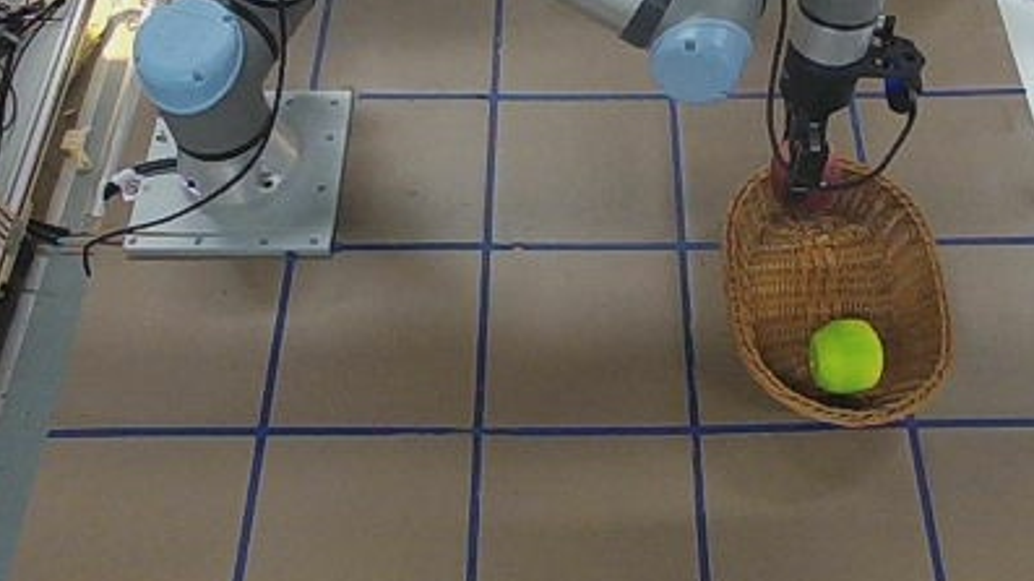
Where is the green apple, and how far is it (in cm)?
(847, 355), 100.5 cm
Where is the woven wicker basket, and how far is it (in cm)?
(839, 308), 111.8 cm
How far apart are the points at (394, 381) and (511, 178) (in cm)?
31.2
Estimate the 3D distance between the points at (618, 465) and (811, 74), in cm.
45.3
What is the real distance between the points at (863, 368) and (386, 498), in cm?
52.3
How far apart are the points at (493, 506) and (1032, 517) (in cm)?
56.8
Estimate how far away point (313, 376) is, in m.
1.099
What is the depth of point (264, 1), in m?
1.076
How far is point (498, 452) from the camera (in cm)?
105.3
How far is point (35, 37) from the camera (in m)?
2.245
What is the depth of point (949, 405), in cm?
107.5
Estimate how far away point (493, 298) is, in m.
1.149
